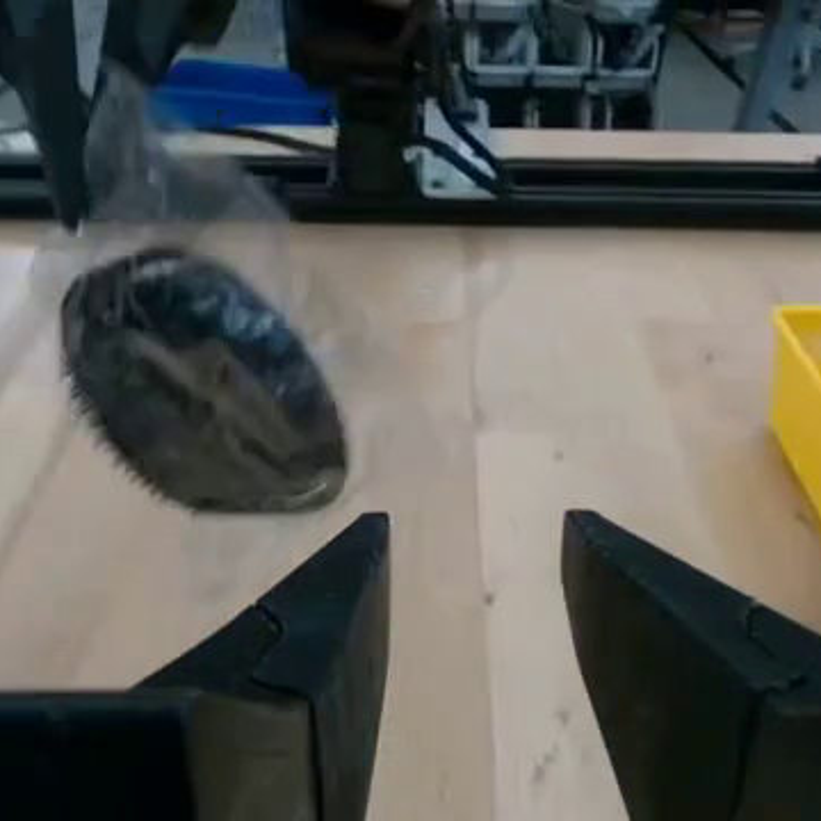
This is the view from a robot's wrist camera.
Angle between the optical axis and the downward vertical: 49 degrees
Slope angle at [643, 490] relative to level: 0 degrees
